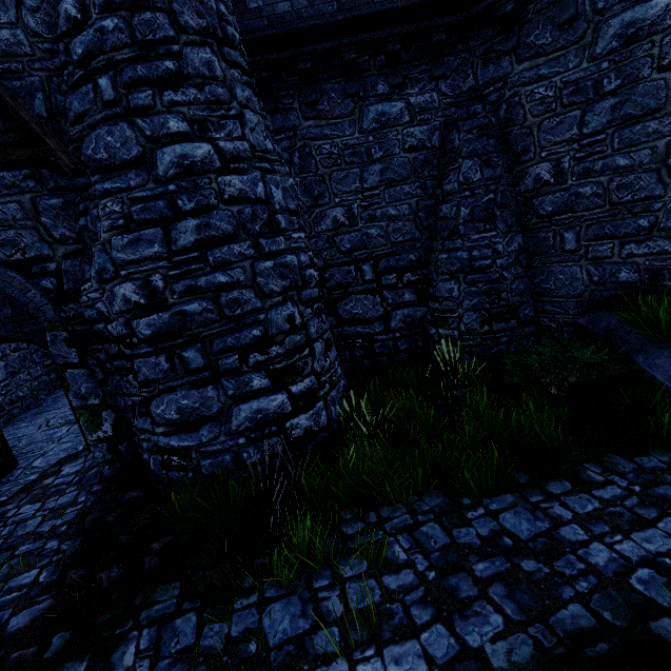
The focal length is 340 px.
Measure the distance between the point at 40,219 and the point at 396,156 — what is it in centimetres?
735

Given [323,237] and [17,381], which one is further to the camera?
[17,381]

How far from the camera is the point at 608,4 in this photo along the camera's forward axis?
6.06m

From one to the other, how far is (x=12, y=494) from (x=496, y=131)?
12485mm

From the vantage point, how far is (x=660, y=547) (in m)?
3.31

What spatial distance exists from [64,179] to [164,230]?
200 centimetres

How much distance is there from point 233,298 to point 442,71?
23.5 ft

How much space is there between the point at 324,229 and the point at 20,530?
8.22 m

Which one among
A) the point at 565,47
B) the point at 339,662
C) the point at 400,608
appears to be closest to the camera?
the point at 339,662

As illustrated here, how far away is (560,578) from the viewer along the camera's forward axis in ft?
10.5

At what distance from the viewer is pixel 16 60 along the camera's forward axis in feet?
16.5

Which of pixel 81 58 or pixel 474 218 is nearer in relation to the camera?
pixel 81 58

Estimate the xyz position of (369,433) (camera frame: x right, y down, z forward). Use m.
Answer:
(0.62, 1.78, 6.17)

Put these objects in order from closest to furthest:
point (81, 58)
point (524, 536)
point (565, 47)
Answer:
point (524, 536) < point (81, 58) < point (565, 47)

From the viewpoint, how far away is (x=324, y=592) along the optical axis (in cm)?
348

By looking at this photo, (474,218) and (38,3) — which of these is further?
(474,218)

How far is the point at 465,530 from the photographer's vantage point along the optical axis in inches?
154

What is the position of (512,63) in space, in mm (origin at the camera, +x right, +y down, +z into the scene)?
(3813, -5868, 7262)

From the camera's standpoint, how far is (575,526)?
371 cm

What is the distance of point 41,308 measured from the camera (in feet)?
18.6

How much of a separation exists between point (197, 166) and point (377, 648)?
6.19 m

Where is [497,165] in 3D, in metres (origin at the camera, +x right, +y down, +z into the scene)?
(3.71, -3.89, 7.70)

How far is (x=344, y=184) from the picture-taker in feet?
27.8
